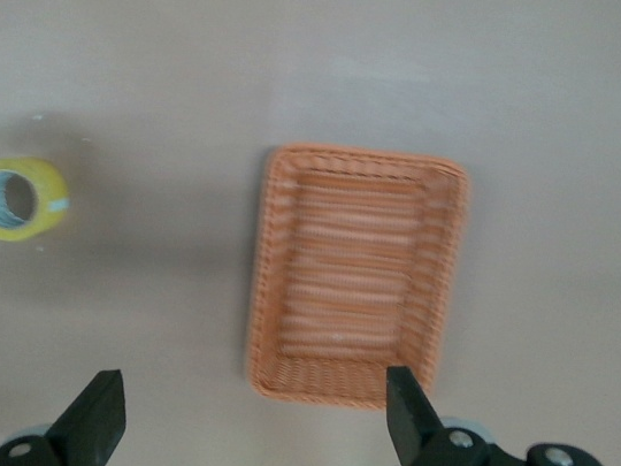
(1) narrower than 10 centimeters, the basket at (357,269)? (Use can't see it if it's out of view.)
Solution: No.
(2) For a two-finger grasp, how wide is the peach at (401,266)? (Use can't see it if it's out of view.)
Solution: can't see it
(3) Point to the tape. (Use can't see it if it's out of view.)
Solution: (17,199)
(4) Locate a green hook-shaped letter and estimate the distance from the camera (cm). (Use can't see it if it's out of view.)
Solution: can't see it
